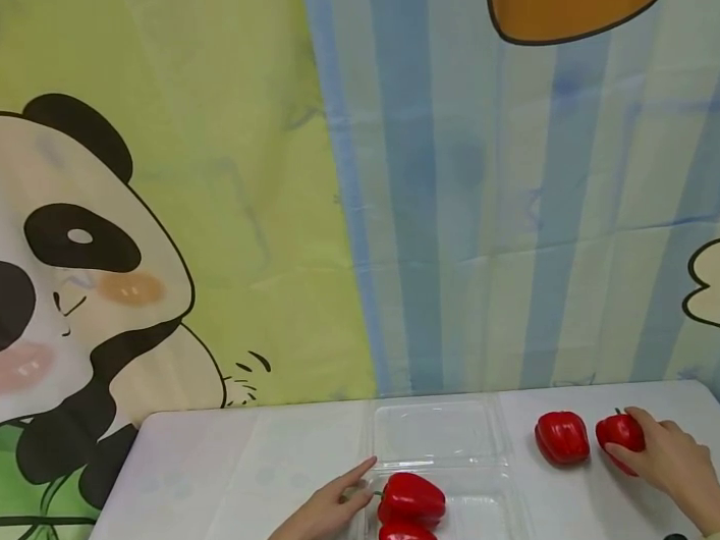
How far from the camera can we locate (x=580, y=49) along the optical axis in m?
0.51

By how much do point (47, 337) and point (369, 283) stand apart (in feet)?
1.44

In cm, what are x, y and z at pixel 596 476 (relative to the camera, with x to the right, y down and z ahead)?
(34.4, 33.3, 67.1)

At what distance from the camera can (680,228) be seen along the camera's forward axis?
0.66m

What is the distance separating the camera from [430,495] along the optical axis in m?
0.63

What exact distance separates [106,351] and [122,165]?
0.36 meters

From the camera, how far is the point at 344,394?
847mm

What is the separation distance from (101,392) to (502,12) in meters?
0.78

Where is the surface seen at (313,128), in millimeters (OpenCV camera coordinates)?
(-54, -181, 570)

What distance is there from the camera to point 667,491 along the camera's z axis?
0.51 metres

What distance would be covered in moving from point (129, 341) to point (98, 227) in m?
0.24

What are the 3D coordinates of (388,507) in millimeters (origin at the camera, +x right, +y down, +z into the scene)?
(38, 356, 617)

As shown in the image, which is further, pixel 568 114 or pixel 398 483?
pixel 398 483

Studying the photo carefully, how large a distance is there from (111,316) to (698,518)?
2.657 ft

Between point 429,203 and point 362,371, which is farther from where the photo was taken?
point 362,371

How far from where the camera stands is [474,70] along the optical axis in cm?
51.1

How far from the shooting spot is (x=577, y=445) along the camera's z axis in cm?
66.9

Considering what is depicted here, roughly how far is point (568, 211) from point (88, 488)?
2.749ft

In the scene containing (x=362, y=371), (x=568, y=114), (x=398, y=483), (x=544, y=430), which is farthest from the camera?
(x=362, y=371)

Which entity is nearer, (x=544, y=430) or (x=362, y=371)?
(x=544, y=430)

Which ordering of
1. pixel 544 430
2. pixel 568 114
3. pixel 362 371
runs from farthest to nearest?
pixel 362 371 → pixel 544 430 → pixel 568 114

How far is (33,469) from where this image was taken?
0.64 meters

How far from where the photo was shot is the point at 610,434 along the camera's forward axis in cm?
64.8
